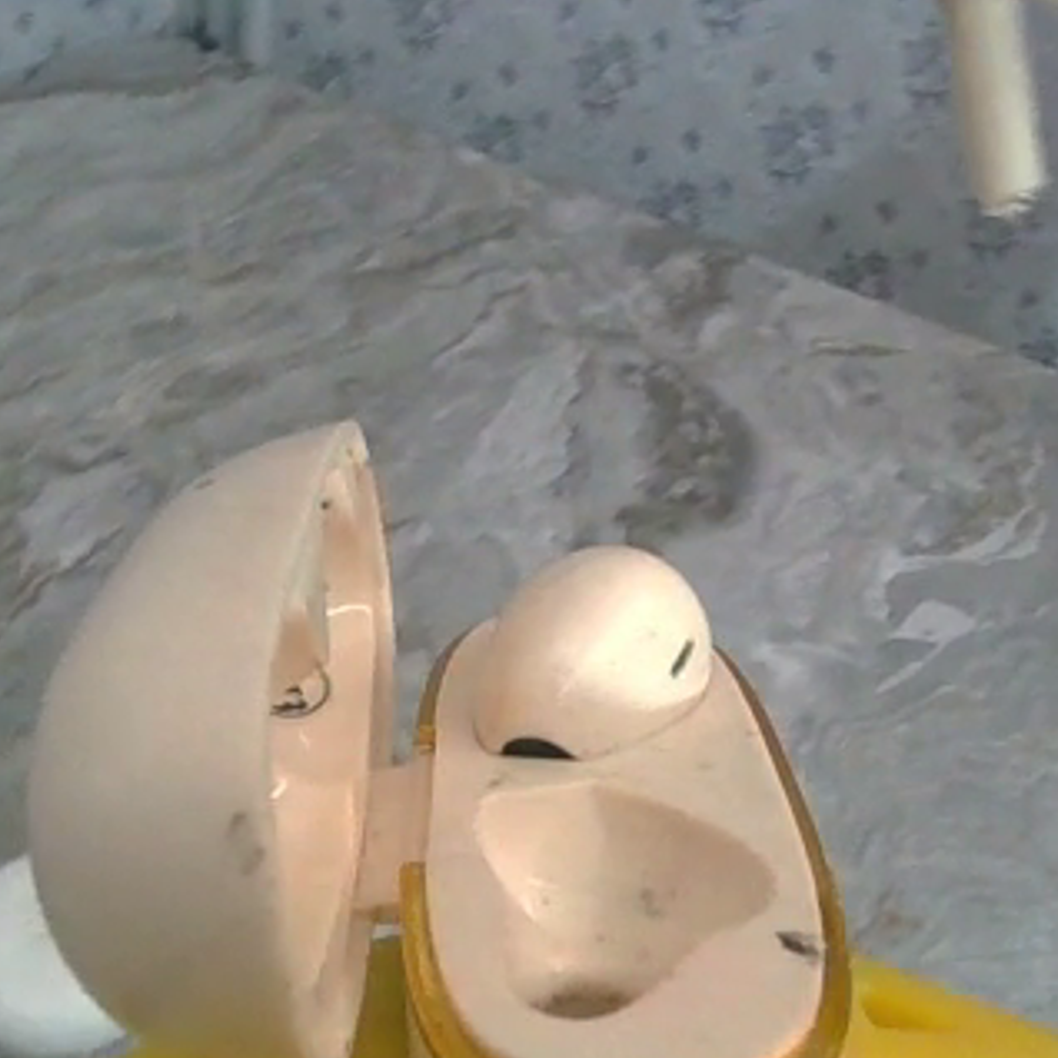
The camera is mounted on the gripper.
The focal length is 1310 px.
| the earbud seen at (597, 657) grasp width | 1.3 cm |
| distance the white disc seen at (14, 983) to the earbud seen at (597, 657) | 26.0 cm |
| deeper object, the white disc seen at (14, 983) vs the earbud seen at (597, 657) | the white disc |
